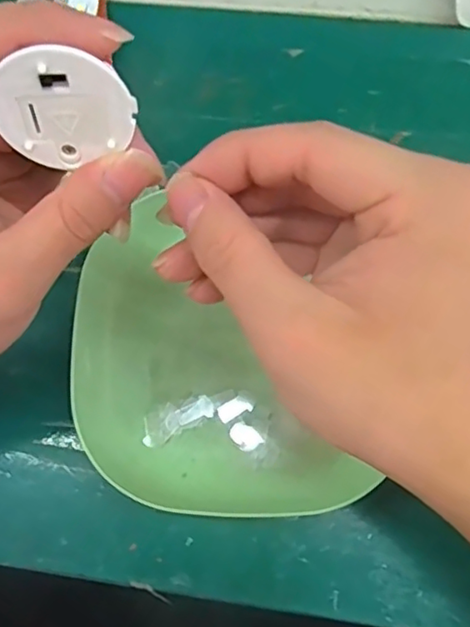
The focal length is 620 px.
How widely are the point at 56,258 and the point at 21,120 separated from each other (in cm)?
3.9

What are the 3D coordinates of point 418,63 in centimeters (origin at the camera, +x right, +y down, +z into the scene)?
(9.6, -13.0, 33.3)

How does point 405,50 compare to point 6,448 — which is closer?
point 6,448

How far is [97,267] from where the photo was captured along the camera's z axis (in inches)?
10.68

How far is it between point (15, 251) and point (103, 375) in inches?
3.91

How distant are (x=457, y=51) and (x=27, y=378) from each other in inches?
10.90

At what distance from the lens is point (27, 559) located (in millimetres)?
261

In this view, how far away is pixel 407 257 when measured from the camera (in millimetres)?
154

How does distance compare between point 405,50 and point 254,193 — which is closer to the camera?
point 254,193

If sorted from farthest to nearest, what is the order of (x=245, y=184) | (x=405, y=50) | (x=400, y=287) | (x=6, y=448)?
(x=405, y=50)
(x=6, y=448)
(x=245, y=184)
(x=400, y=287)

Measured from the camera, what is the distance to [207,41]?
342mm

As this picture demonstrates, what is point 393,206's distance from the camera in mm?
155

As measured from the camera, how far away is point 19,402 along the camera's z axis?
0.282 m

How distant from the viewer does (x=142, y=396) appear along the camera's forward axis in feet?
0.892

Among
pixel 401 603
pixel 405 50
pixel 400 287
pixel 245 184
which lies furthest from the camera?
pixel 405 50

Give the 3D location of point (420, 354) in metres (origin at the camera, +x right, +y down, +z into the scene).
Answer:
(0.047, 0.011, 0.159)

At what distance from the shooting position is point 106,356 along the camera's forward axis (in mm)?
268

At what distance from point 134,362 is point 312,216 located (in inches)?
4.59

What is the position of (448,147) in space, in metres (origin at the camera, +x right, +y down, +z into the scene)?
(0.106, -0.082, 0.314)

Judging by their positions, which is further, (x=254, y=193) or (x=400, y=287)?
(x=254, y=193)

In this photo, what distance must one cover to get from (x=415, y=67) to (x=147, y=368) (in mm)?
211

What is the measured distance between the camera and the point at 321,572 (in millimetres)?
255

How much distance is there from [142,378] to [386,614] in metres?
0.143
